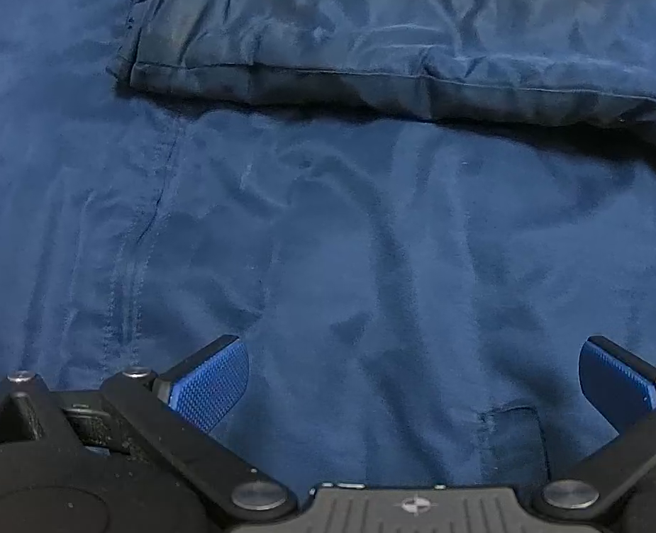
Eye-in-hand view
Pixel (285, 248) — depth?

approximately 0.223 m

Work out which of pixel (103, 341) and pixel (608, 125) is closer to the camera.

pixel (608, 125)

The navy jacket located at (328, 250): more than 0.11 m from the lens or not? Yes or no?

yes

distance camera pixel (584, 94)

approximately 0.182 m

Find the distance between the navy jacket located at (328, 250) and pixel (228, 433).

approximately 0.085 m

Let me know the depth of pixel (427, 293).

approximately 0.198 m

